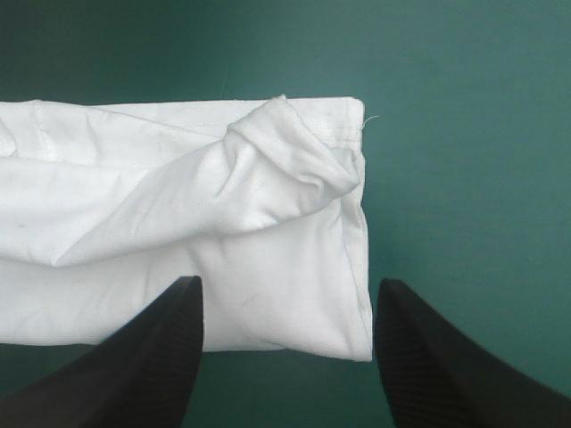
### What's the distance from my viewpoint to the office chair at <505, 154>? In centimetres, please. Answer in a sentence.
I can't see the office chair here.

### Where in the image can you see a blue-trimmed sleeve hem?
This photo doesn't show any blue-trimmed sleeve hem.

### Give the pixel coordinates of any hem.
<360, 222>

